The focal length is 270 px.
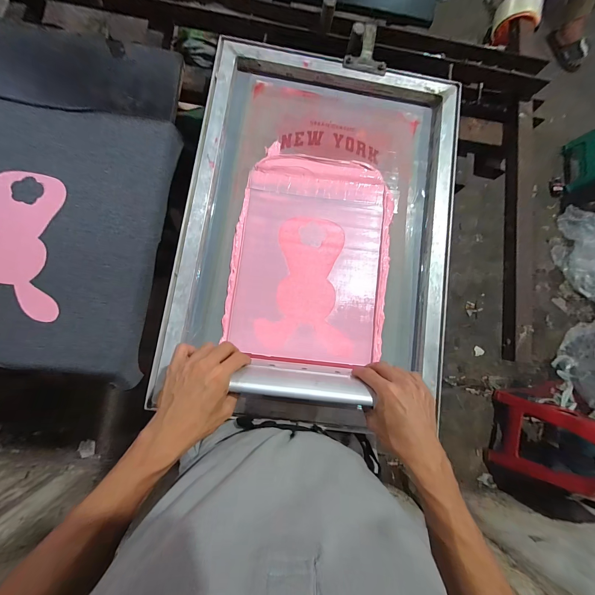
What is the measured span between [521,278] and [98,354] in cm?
206.9

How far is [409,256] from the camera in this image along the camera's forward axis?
0.508 metres

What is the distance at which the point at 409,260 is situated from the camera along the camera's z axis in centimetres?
50.6

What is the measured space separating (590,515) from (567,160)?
1940mm

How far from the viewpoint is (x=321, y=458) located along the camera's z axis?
296mm

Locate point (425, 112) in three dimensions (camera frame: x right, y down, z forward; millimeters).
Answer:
(257, -371, 544)

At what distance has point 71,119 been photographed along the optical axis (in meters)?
0.491

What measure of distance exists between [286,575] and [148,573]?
0.274ft

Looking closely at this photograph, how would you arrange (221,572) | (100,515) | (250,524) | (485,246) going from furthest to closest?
(485,246), (100,515), (250,524), (221,572)

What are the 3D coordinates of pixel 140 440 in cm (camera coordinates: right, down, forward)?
(-16.5, 15.1, 28.6)

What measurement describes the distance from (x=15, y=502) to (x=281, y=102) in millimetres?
1454

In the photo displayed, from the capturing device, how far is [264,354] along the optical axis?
18.10 inches

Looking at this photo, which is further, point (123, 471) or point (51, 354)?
point (51, 354)

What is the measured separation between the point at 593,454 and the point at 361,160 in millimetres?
1304

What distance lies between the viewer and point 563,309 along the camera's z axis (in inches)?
61.15

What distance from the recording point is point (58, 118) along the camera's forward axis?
1.599ft

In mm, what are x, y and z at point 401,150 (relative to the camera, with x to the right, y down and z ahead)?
(206, -291, 538)

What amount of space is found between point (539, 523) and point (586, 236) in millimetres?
1482

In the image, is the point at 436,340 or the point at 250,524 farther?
the point at 436,340

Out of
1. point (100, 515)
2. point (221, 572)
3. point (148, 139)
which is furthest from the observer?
point (148, 139)

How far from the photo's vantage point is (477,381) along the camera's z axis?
143.2cm

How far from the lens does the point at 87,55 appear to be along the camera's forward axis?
1.657 ft

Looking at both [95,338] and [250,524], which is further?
[95,338]
